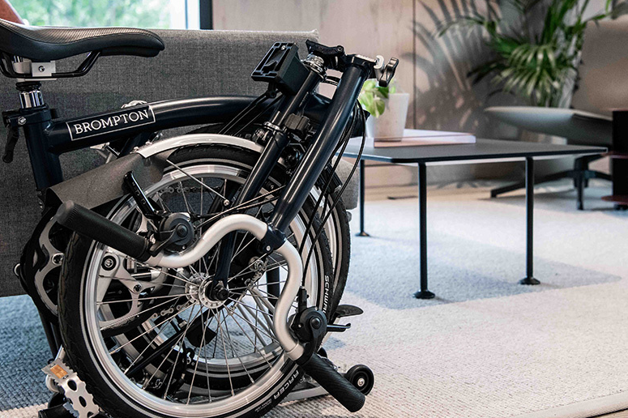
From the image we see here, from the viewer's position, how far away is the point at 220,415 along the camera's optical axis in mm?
1379

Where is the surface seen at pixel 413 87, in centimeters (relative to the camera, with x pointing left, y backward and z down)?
(-60, -503, -73)

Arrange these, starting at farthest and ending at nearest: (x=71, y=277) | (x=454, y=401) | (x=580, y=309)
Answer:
(x=580, y=309), (x=454, y=401), (x=71, y=277)

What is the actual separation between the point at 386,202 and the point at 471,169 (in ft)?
3.74

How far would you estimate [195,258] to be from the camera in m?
1.26

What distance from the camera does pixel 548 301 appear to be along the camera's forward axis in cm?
225

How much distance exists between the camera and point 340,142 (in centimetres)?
142

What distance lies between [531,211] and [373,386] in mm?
1055

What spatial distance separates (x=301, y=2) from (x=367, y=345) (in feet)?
10.4

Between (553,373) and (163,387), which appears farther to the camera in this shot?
(553,373)

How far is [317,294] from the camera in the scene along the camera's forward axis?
4.79 ft

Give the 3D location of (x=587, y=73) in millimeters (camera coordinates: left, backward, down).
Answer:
(-1497, -4499, -741)

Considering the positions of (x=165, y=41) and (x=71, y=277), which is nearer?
(x=71, y=277)

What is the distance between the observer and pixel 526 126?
4.24 m

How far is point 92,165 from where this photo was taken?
1678mm

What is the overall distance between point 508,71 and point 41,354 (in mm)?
3540

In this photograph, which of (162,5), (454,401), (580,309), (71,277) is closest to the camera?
(71,277)

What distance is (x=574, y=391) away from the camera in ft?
5.07

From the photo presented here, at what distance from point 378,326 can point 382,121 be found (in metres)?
0.93

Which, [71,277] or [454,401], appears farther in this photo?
[454,401]

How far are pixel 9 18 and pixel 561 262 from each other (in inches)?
71.7

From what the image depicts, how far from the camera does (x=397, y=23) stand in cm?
495

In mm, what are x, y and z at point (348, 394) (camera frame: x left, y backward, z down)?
(-59, -1427, 311)
